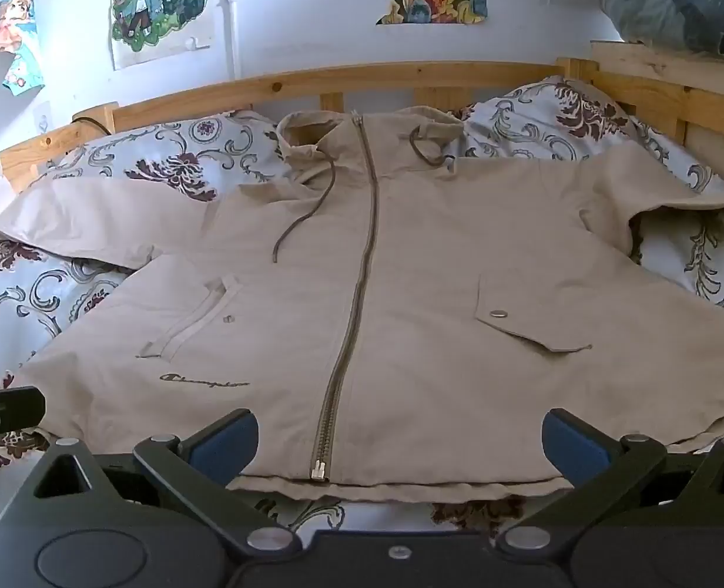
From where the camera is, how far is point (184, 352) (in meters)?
0.341

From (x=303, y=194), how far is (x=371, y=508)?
1.579 ft

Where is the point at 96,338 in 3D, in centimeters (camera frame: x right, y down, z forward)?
(-24.4, 3.8, 34.8)

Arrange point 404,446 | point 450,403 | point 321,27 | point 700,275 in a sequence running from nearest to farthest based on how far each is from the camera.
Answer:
1. point 404,446
2. point 450,403
3. point 700,275
4. point 321,27

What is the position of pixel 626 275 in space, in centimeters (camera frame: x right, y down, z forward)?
(23.8, -1.8, 34.5)

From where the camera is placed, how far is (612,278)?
0.348 metres

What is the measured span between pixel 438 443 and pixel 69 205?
23.61 inches

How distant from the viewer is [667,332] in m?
0.264

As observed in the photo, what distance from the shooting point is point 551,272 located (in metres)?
0.385

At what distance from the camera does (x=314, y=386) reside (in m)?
0.278

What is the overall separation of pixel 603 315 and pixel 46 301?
1.819 ft

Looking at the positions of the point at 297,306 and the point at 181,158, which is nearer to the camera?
the point at 297,306

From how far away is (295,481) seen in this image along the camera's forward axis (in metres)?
0.218

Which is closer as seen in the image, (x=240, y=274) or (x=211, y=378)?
(x=211, y=378)

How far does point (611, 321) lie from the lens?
0.299 meters

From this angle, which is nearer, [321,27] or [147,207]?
[147,207]

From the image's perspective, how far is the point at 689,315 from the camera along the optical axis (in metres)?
0.263

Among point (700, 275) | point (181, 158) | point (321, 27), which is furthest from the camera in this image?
point (321, 27)

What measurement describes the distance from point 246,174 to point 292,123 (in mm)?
125

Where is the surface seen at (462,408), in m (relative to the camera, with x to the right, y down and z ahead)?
(0.060, 0.069, 0.255)

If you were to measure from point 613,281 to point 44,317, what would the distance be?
0.565m

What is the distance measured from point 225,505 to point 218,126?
0.824 m

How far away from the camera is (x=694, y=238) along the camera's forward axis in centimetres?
32.0
